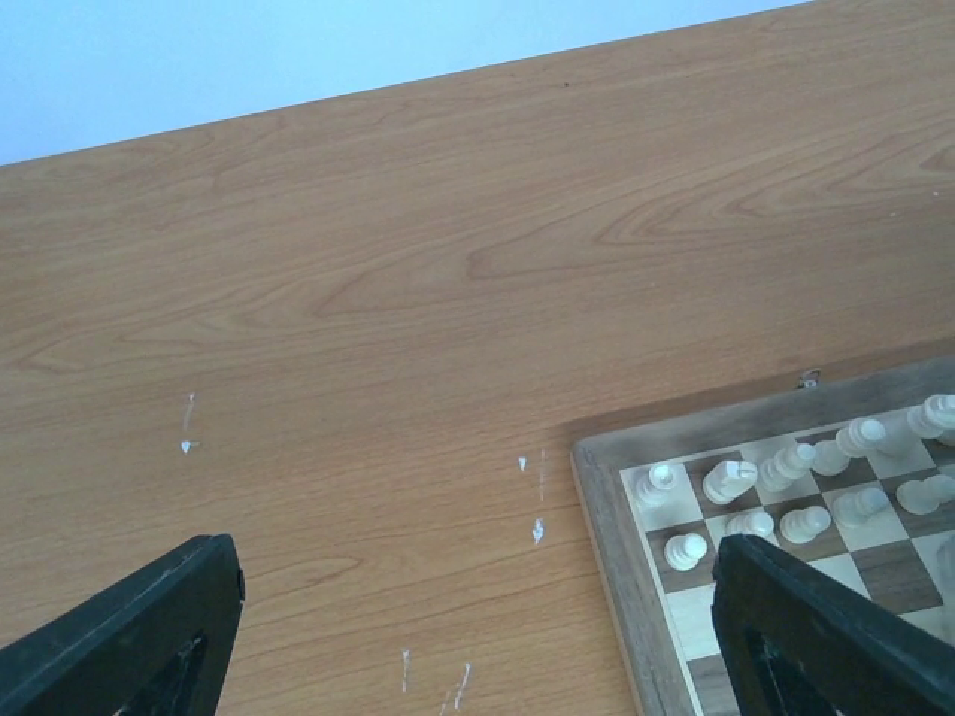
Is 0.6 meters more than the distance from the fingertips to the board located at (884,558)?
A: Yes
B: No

A

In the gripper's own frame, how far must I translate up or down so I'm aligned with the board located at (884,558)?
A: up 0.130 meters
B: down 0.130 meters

B

